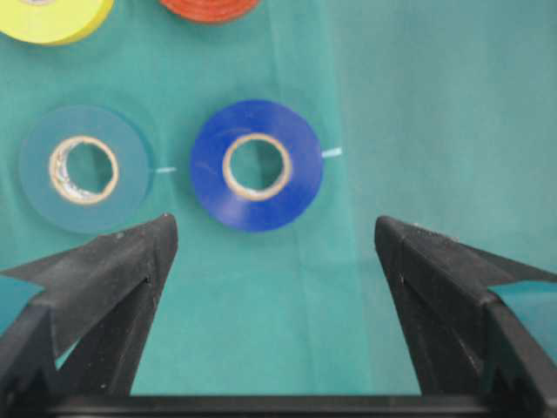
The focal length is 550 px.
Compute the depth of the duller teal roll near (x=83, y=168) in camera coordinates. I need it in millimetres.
About 329 mm
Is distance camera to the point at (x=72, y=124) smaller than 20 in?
Yep
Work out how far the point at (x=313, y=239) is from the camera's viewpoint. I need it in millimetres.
About 344 mm
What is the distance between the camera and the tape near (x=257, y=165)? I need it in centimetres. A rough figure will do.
About 33 cm
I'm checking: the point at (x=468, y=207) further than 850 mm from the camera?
Nope
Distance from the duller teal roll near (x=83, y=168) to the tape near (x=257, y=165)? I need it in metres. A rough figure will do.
About 0.10 m
